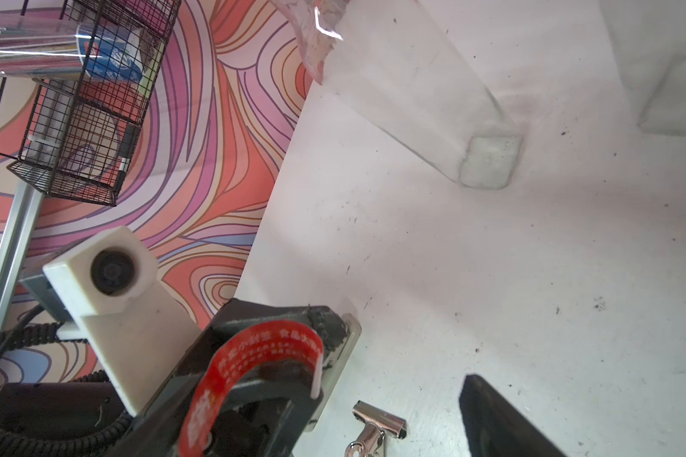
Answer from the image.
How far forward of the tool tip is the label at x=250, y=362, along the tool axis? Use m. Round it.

roughly 0.01 m

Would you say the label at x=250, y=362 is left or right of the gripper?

left

